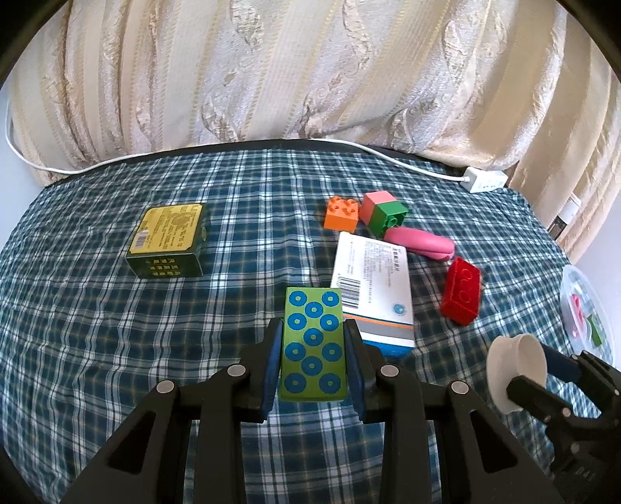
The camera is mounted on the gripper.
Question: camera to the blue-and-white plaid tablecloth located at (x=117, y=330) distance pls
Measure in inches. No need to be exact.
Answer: ~5 in

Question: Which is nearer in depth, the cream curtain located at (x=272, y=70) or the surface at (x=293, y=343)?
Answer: the surface at (x=293, y=343)

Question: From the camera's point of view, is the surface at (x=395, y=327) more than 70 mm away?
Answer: yes

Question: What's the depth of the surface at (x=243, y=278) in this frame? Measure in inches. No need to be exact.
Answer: ~7 in

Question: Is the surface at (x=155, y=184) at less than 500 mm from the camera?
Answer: yes

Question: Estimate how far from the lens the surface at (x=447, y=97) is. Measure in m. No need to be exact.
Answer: ~0.26 m

